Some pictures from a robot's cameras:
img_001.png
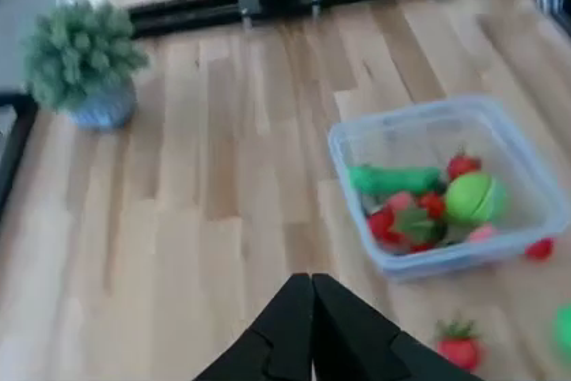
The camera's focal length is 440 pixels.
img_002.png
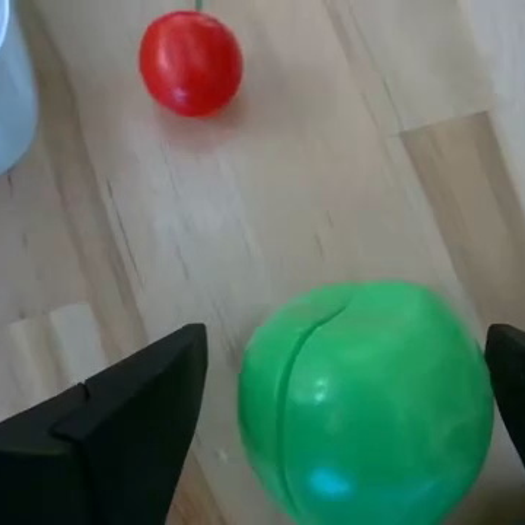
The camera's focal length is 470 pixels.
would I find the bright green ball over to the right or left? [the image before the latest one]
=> right
